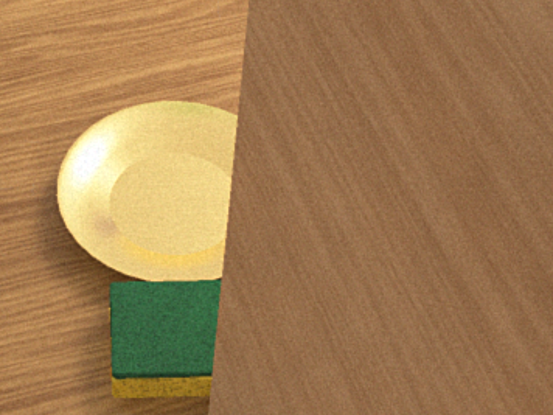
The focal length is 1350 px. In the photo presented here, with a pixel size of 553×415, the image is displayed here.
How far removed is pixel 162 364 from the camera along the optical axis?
2.622 feet

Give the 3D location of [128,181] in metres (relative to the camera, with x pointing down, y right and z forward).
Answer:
(-0.018, -0.101, 0.917)

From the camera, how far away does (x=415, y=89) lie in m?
0.400

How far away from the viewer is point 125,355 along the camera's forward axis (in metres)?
0.801

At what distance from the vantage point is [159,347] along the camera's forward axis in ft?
2.645

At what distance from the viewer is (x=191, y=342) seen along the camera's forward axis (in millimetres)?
811

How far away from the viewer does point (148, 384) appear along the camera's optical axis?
0.804m

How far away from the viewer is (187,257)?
879 millimetres

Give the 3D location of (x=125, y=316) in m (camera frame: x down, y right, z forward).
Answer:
(0.066, -0.092, 0.818)

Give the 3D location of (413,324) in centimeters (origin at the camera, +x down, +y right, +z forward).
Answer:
(3.8, 4.4, 44.4)

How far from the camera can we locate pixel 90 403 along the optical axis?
0.811 meters

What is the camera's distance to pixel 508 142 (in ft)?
1.159
